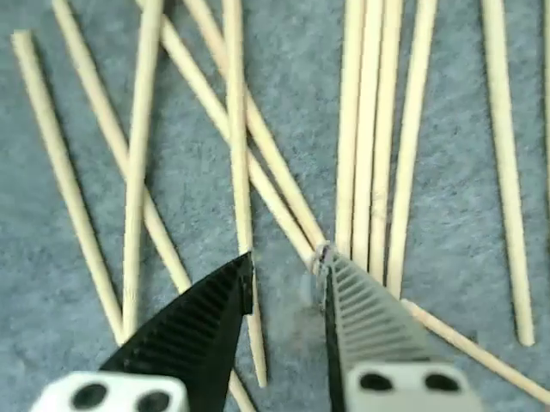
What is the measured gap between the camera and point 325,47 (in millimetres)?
123

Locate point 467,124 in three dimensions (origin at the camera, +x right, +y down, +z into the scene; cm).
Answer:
(6.4, -2.7, 13.0)

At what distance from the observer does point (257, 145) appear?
0.446 ft

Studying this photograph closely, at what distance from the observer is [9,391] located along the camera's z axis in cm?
18.7

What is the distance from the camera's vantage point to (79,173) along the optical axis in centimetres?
14.3

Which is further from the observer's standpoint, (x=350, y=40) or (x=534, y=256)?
(x=534, y=256)

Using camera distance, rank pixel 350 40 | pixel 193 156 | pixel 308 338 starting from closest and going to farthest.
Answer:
pixel 350 40 → pixel 193 156 → pixel 308 338

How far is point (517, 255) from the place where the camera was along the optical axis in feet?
0.462

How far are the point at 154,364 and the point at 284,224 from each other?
71 millimetres

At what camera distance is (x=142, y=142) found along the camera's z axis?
0.135 m

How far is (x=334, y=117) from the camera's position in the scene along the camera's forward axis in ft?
0.428

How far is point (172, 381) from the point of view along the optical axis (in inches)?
2.94

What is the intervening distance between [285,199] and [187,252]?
4.5 cm

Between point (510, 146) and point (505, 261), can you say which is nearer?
point (510, 146)

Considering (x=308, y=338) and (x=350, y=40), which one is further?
(x=308, y=338)

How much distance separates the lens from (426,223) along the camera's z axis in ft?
0.470

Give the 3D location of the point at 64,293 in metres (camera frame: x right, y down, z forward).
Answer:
(-0.089, 0.037, 0.164)

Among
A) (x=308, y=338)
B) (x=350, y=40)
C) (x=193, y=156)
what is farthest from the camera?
(x=308, y=338)

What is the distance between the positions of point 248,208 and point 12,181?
0.090 meters

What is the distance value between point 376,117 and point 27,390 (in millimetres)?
201

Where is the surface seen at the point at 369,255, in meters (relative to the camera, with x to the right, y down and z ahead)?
(0.036, 0.019, 0.148)

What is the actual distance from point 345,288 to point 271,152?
5.3cm

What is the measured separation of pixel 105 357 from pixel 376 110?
156mm
